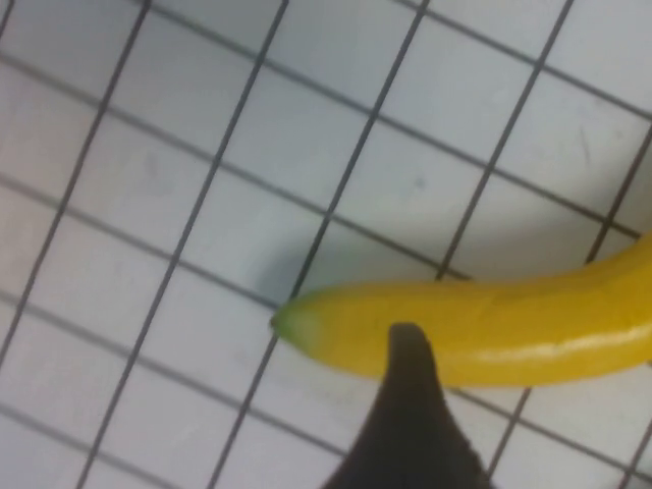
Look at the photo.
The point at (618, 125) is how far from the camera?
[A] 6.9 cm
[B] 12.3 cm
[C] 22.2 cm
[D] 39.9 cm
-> C
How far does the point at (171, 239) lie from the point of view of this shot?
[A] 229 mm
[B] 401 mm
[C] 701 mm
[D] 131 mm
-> A
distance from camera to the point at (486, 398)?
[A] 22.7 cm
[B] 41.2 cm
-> A
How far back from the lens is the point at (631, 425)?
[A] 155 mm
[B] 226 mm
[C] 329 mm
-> B
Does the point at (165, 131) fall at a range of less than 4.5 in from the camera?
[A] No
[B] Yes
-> A
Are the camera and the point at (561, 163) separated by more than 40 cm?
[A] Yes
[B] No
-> B
